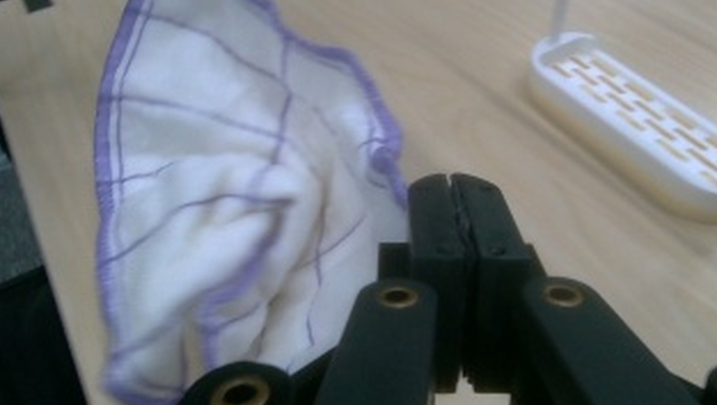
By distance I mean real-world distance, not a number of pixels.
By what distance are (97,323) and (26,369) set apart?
135mm

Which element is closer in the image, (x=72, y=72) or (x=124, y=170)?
(x=124, y=170)

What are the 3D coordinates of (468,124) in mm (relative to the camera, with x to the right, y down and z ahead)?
(73, -52, 323)

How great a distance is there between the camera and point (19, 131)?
13.55 inches

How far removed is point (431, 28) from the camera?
1.289 feet

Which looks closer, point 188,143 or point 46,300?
point 188,143

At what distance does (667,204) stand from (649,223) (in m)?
0.016

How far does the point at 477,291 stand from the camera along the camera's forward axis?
0.248 feet

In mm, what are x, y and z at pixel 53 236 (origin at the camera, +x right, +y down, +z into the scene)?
(-166, 18, 289)

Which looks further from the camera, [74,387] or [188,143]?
[74,387]

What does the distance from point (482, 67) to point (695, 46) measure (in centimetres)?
17.1

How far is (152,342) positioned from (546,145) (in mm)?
242

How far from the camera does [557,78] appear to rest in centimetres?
31.0

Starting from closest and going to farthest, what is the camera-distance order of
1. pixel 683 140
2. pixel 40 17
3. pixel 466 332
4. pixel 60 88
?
1. pixel 466 332
2. pixel 683 140
3. pixel 60 88
4. pixel 40 17

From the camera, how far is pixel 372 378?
0.181 ft

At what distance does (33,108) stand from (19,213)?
94.8 centimetres

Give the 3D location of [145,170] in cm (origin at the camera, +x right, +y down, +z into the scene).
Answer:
(-9.2, -1.4, 22.5)

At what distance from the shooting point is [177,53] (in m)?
0.231

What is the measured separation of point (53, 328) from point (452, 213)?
36.5 centimetres

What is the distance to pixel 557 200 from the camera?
279mm

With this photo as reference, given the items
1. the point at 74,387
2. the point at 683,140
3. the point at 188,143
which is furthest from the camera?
the point at 74,387

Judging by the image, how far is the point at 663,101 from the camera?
0.304 m

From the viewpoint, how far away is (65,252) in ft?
0.926
